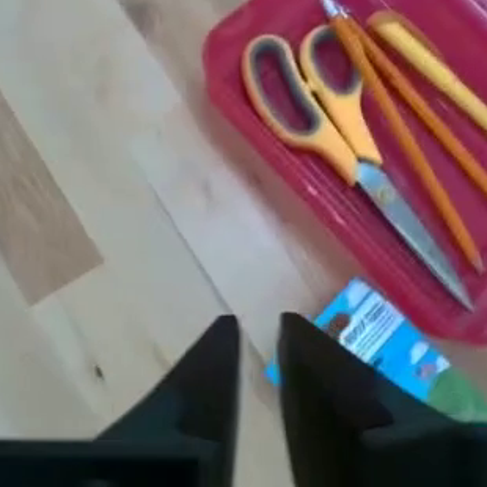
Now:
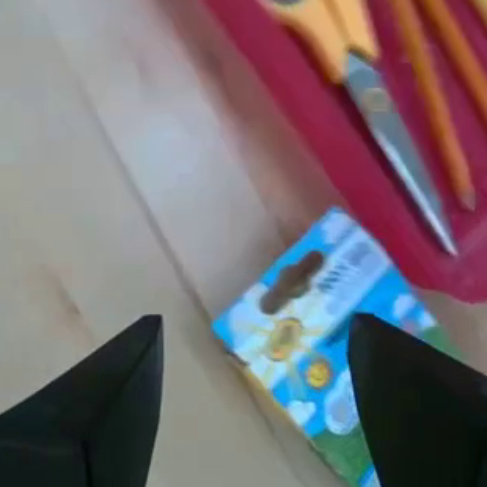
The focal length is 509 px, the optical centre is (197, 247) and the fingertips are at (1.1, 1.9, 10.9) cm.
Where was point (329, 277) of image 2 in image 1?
[353, 331]
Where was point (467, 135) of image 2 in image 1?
[471, 213]
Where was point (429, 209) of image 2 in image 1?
[443, 274]
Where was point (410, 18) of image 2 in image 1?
[407, 131]
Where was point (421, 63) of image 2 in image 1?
[423, 163]
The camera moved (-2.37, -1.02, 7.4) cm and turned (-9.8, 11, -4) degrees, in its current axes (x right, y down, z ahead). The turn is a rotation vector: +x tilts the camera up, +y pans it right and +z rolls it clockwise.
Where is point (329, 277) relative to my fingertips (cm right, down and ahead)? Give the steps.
Same point in image 1: (353, 331)
Lens distortion: small
Without the rotation = (353, 331) rotated by (9.8, -11, 4) degrees = (246, 248)
Parallax in x = 246 - 329 = -83 px
Pixels from centre = 246 - 197 = 49 px
Depth = (focal length × move right - pixels from centre × move ahead) / parallax = (509 × (-2.37) - 49 × 7.4) / (-83) = (-1206.33 - 362.6) / (-83) = -1568.93 / (-83) = 18.9 cm
Right of the camera = (x - centre x) × depth / focal length = (329 - 197) × 18.9 / 509 = 4.9 cm
Down from the camera = (y - centre y) × depth / focal length = (277 - 247) × 18.9 / 509 = 1.1 cm
From the fingertips = (right, down, depth) - fingertips = (4.9, 1.1, 18.9) - (1.1, 1.9, 10.9) = (3.8, -0.8, 8.0) cm
If I closed now, would that point be between the fingertips? no
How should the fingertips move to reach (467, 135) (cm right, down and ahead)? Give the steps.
Same point in image 1: (471, 213)
Lens distortion: small
Without the rotation = (471, 213) rotated by (9.8, -11, 4) degrees = (364, 145)
Parallax in x = 364 - 467 = -103 px
Pixels from centre = 364 - 197 = 167 px
Depth = (focal length × move right - pixels from centre × move ahead) / parallax = (509 × (-2.37) - 167 × 7.4) / (-103) = (-1206.33 - 1235.8) / (-103) = -2442.13 / (-103) = 23.7 cm
Right of the camera ≈ 12.7 cm
Down from the camera ≈ -5.3 cm
From the fingertips = (right, down, depth) - fingertips = (12.7, -5.3, 23.7) - (1.1, 1.9, 10.9) = (11.6, -7.2, 12.8) cm
If I closed now, would that point be between the fingertips? no
